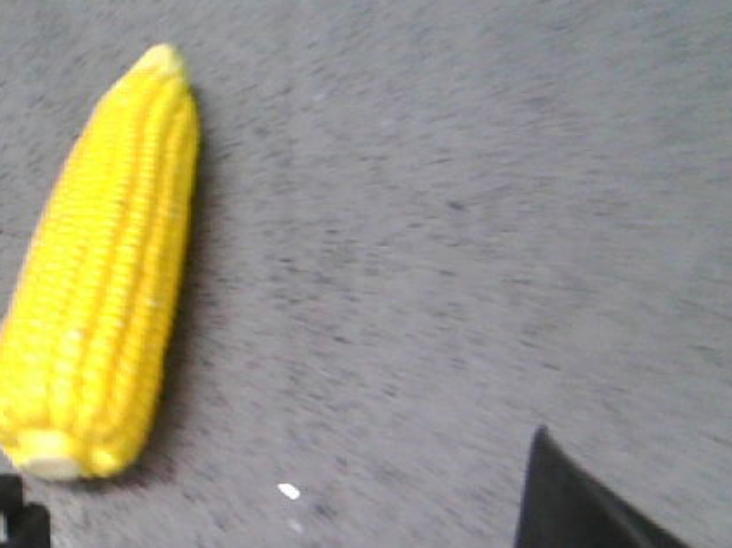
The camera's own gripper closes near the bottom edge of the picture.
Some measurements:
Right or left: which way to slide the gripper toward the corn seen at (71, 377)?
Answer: left
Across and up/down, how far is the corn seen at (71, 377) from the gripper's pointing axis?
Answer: left by 2.2 inches, down by 1.3 inches
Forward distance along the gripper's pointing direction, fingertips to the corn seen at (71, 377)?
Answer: 4.6 inches
